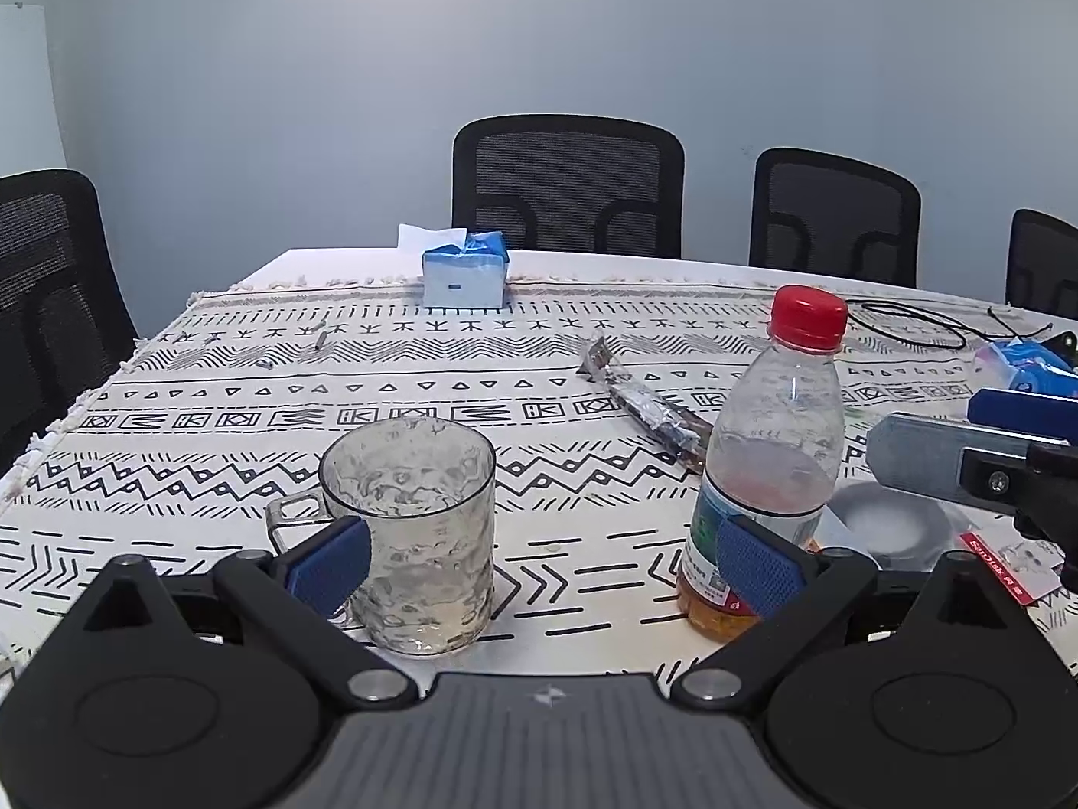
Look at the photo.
The distance between the lens and the blue tissue box at column 467, row 277 is 69.0 cm.
A grasp on the blue tissue box at column 467, row 277 requires a jaw opening of about 10.5 cm.
